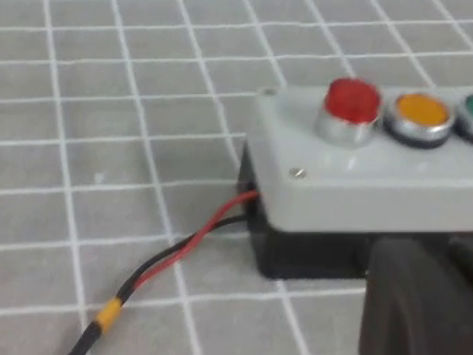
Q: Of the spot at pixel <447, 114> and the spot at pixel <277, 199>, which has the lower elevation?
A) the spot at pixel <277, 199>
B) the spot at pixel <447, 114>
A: A) the spot at pixel <277, 199>
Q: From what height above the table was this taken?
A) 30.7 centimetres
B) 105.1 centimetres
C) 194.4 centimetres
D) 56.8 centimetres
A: A) 30.7 centimetres
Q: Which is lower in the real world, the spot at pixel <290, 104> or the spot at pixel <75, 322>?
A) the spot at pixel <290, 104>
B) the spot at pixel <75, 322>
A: B) the spot at pixel <75, 322>
